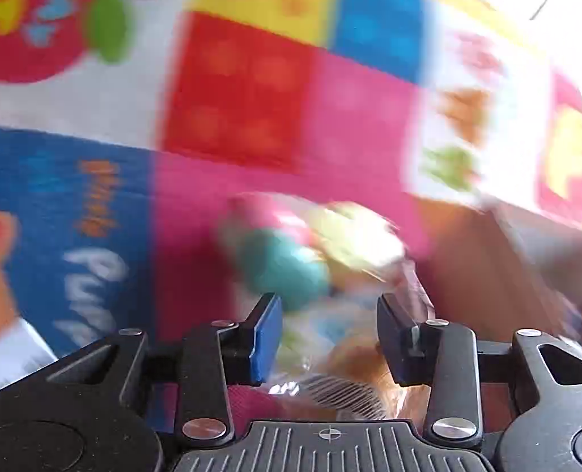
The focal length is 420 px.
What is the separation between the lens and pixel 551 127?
1.402 feet

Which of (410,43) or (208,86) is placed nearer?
(208,86)

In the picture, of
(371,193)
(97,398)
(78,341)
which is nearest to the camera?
(97,398)

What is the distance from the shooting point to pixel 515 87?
0.383 meters

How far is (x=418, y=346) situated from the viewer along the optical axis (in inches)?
4.07

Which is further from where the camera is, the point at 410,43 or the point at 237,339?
the point at 410,43

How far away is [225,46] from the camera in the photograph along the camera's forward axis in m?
0.250

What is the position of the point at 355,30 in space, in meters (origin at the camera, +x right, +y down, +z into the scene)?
(0.046, -0.153, 0.288)

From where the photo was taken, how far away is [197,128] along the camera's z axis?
0.256 metres

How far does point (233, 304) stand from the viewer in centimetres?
20.0

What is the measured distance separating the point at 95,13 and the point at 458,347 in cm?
25.2

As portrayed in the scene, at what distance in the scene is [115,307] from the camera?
0.171 m

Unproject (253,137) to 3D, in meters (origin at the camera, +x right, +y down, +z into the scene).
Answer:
(-0.025, -0.065, 0.274)

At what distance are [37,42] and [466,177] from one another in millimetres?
368

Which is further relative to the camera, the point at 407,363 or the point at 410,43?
the point at 410,43

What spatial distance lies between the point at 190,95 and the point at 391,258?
0.156 meters

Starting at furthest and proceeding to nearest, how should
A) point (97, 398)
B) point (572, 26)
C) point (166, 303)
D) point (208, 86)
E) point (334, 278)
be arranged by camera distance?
point (572, 26) → point (208, 86) → point (334, 278) → point (166, 303) → point (97, 398)

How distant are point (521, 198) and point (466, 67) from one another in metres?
0.171

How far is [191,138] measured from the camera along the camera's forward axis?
0.838 feet

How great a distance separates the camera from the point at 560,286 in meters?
0.357

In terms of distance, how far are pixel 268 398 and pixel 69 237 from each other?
0.116 m

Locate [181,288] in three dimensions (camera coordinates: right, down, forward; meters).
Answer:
(-0.051, 0.025, 0.193)

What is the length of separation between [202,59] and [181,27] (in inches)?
0.99
